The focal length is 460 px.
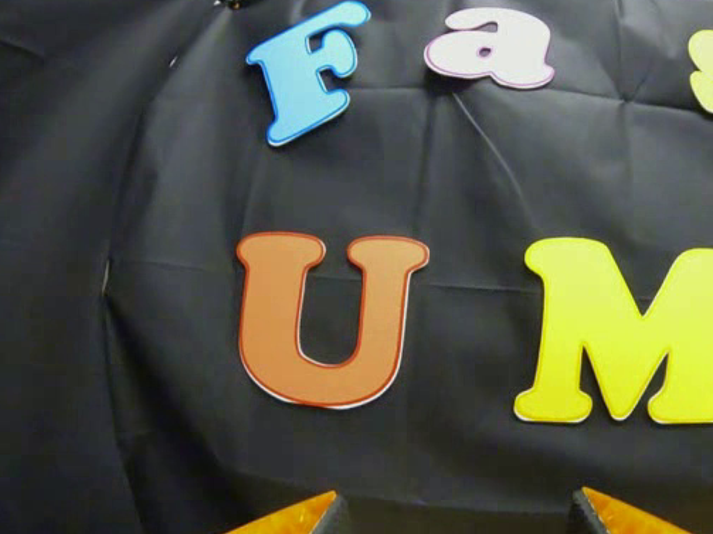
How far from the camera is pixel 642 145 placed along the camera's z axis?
57.3 centimetres

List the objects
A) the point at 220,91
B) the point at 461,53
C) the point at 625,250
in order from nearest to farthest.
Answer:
the point at 625,250
the point at 461,53
the point at 220,91

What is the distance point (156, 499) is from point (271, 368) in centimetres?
41.8

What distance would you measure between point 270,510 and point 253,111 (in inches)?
31.88

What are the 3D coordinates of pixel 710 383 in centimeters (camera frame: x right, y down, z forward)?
(50.0, 18.2, 48.1)

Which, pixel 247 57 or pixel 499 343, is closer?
pixel 499 343

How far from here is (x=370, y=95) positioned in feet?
2.412

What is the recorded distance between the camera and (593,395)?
1.769 feet

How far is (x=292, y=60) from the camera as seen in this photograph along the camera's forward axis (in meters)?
0.801

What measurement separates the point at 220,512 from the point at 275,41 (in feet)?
3.360

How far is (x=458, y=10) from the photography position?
0.716m

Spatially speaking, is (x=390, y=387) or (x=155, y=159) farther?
(x=155, y=159)

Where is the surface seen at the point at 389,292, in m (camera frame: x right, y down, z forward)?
(0.047, 0.042, 0.660)

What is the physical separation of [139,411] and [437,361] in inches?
22.29

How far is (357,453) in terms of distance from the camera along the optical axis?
2.064 feet

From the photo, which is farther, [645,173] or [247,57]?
[247,57]

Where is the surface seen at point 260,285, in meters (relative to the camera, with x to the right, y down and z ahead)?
(-0.158, 0.031, 0.729)

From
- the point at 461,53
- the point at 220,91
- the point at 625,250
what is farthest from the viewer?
the point at 220,91

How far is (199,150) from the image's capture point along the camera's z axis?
0.806m

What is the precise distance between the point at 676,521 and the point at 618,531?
0.664 meters

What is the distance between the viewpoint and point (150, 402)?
743mm

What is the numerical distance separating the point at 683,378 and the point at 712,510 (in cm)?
27.5

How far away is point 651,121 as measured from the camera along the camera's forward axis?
57.4 cm
